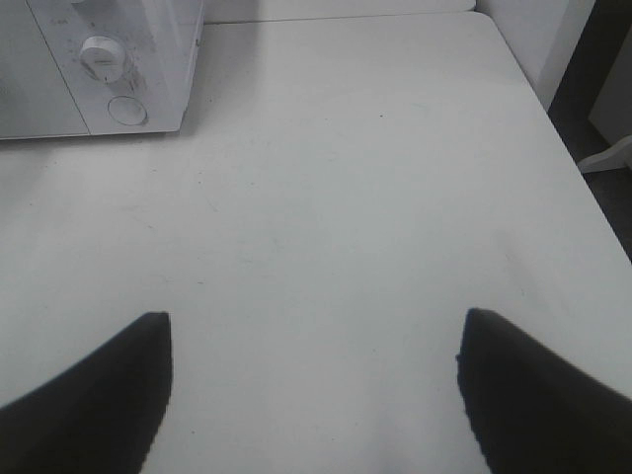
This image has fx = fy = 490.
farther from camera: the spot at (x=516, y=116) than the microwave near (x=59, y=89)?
yes
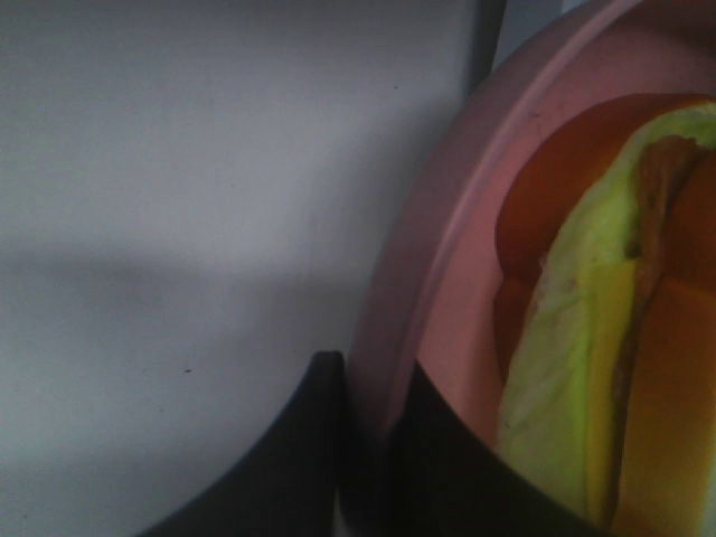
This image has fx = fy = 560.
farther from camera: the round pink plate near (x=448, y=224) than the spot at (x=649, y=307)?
no
